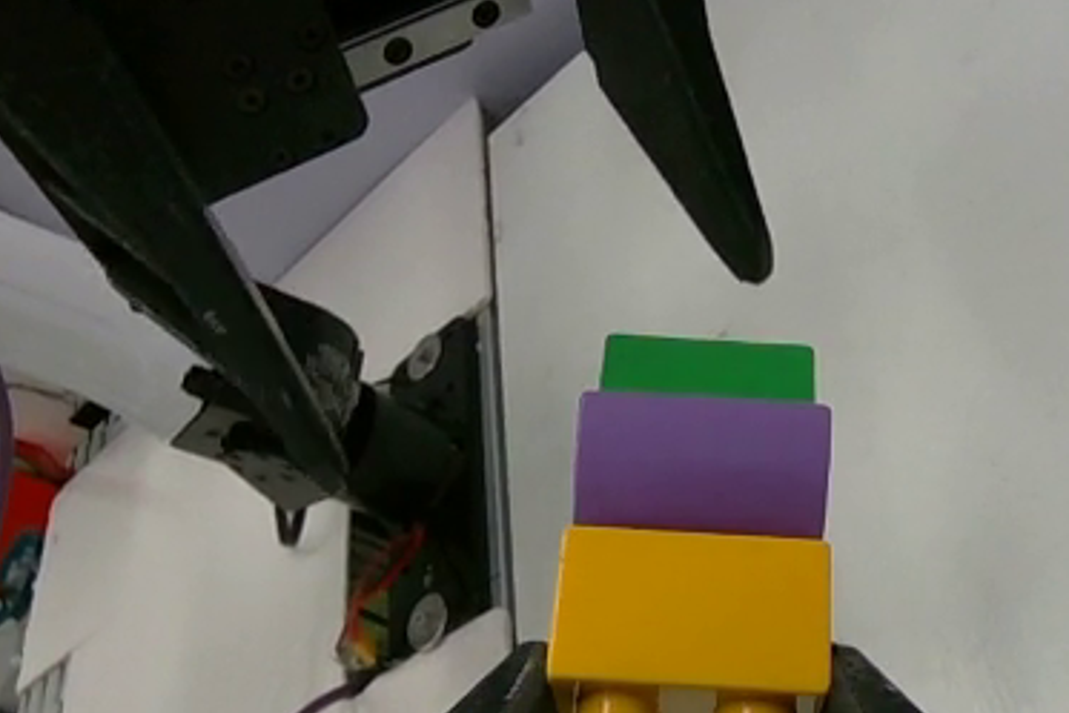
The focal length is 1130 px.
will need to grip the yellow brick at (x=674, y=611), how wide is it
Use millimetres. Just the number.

18

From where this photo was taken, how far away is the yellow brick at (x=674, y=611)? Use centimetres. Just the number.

12.8

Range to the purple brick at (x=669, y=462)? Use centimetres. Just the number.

14.1

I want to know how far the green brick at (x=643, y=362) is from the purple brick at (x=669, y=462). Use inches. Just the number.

1.1

